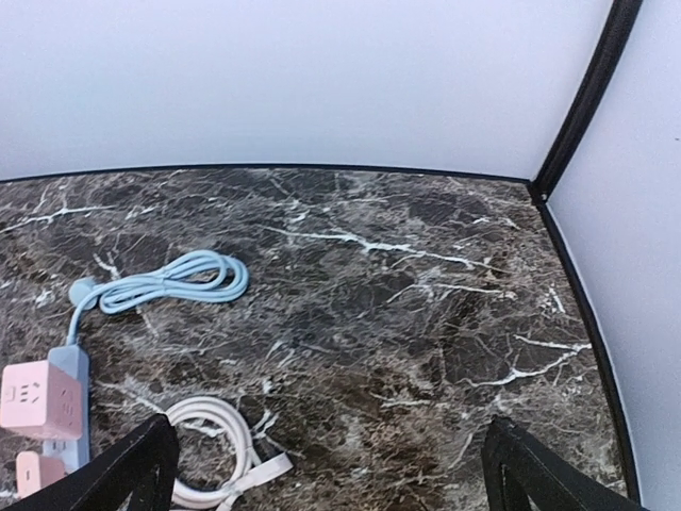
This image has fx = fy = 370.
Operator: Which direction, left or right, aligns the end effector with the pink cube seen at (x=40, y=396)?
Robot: left
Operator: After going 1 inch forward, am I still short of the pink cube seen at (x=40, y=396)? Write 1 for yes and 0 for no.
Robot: 1
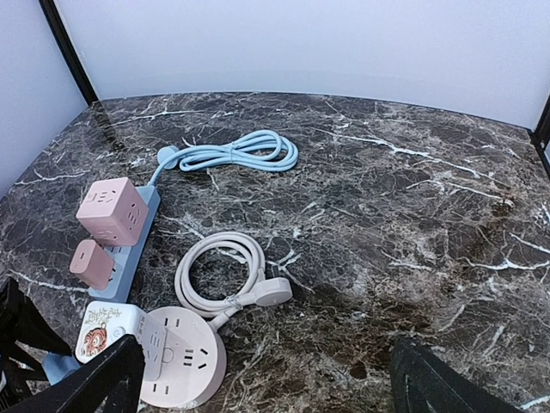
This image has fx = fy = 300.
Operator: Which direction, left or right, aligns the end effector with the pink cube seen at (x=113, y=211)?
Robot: left
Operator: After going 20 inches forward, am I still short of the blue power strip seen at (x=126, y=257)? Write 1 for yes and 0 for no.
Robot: 0
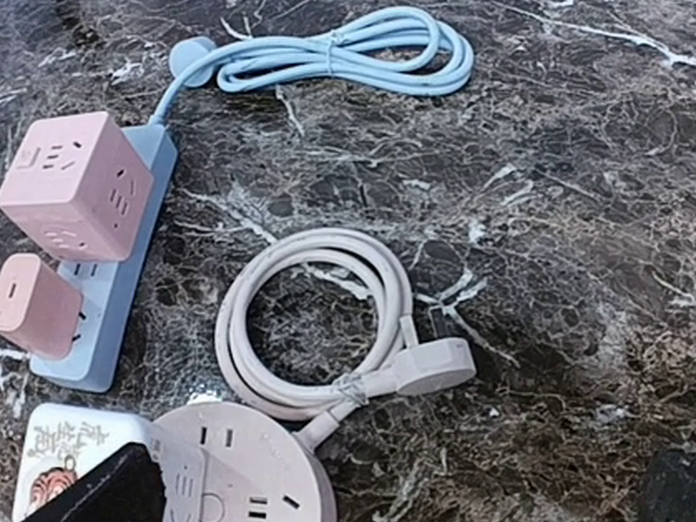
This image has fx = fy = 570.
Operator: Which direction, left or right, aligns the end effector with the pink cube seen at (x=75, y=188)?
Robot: left
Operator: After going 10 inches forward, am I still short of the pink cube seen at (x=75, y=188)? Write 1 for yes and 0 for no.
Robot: 0
